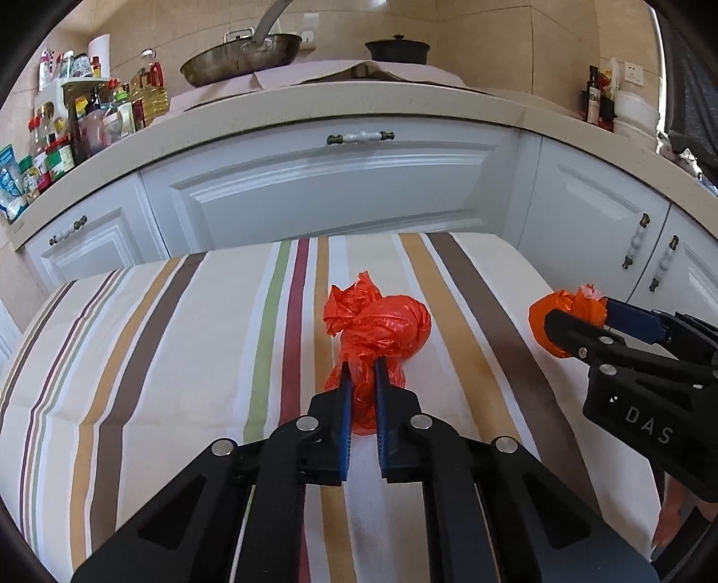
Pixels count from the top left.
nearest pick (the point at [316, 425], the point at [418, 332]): the point at [316, 425]
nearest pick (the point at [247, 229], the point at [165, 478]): the point at [165, 478]
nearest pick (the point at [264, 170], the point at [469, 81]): the point at [264, 170]
